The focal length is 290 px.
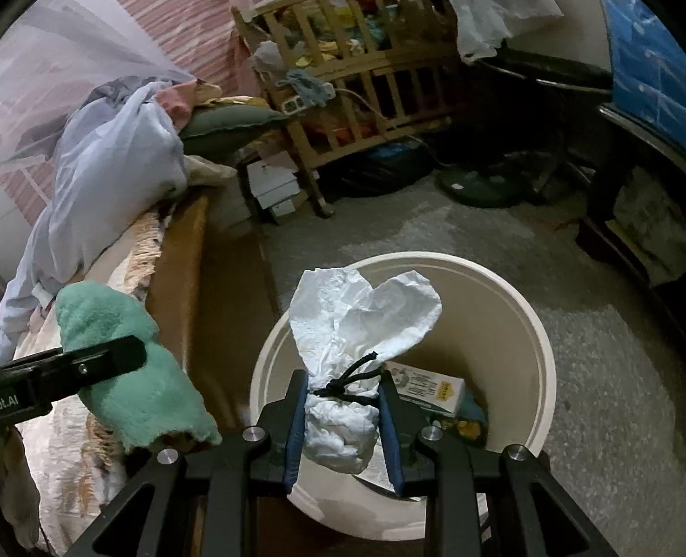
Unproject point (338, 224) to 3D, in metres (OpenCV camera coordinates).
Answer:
(-0.017, -0.194, 1.024)

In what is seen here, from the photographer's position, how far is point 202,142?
39.7 cm

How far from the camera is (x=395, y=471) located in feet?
0.22

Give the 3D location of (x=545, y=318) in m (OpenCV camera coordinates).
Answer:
(0.484, 0.082, 0.559)

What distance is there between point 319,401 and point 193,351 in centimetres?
14.7

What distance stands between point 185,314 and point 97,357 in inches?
5.10

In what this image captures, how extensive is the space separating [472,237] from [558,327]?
37.4 cm

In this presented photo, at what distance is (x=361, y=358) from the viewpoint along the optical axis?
105mm

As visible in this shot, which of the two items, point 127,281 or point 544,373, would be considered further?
point 127,281

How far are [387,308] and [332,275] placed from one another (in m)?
0.04

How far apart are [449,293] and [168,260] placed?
12.81 inches

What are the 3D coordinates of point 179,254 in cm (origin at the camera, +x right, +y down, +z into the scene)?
(-19.2, -3.2, 30.0)

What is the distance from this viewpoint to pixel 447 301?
1.010 feet

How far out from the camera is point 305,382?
109mm

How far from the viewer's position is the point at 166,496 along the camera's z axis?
0.144ft

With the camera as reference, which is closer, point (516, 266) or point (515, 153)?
point (516, 266)

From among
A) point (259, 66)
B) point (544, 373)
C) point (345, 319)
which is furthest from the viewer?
point (259, 66)

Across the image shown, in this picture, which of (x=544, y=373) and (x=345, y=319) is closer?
(x=345, y=319)

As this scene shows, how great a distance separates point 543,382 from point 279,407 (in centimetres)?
19.8

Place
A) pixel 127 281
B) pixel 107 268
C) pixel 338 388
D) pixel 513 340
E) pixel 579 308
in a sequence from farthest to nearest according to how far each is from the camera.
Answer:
pixel 579 308 > pixel 107 268 > pixel 127 281 > pixel 513 340 > pixel 338 388

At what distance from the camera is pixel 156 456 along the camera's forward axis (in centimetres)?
5.8

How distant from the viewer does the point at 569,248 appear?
65.8 cm

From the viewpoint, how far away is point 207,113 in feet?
1.30
